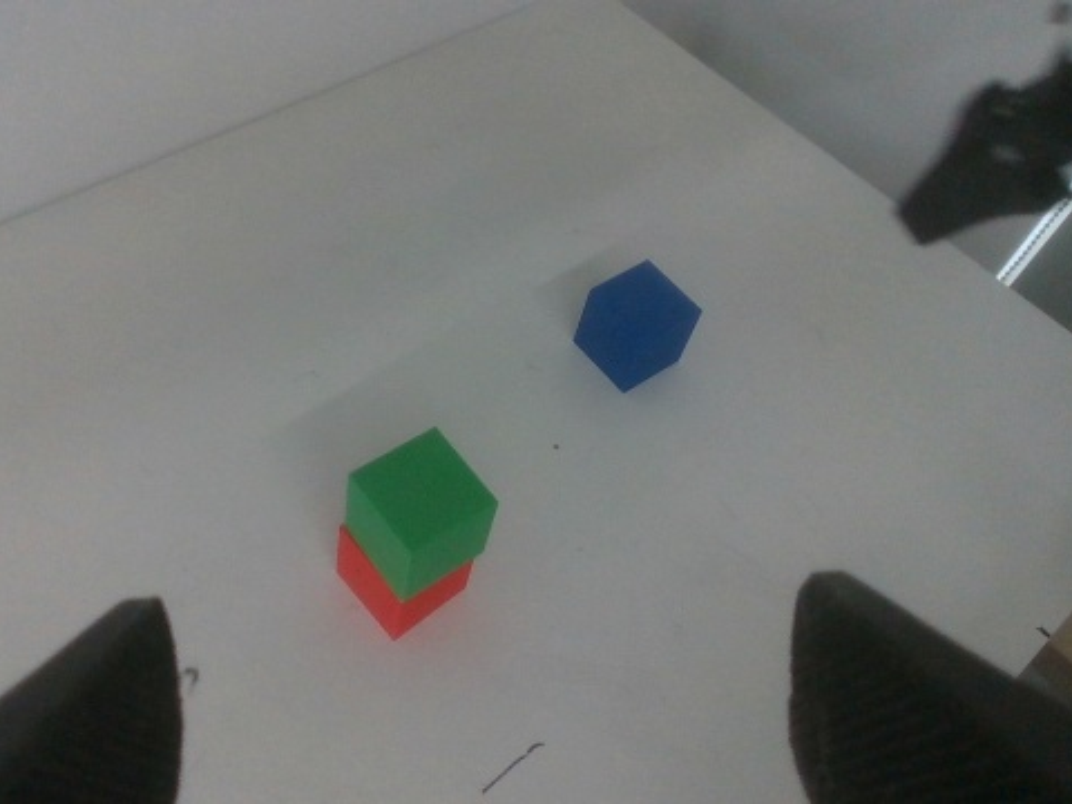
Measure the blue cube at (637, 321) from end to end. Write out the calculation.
Actual size ≈ 7.0 cm
Endpoints: (594, 363), (675, 286)
Size in the image = √((675 − 594)² + (363 − 286)²) = 112 px
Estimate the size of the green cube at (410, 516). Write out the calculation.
Actual size ≈ 6.4 cm
Endpoints: (363, 548), (475, 474)
Size in the image = √((475 − 363)² + (548 − 474)²) = 134 px
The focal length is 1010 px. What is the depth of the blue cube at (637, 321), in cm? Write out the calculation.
Distance = focal length × actual size ÷ size in the image = 1010 × 7.0 ÷ 112 = 63.1 cm
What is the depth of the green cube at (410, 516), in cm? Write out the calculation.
Distance = focal length × actual size ÷ size in the image = 1010 × 6.4 ÷ 134 = 48.2 cm
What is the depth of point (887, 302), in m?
0.731
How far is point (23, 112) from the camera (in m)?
0.620
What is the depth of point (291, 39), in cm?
72.7
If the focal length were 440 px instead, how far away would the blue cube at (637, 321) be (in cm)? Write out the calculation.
Distance = focal length × actual size ÷ size in the image = 440 × 7.0 ÷ 112 = 27.5 cm
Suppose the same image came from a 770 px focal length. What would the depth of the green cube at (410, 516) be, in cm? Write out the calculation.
Distance = focal length × actual size ÷ size in the image = 770 × 6.4 ÷ 134 = 36.8 cm
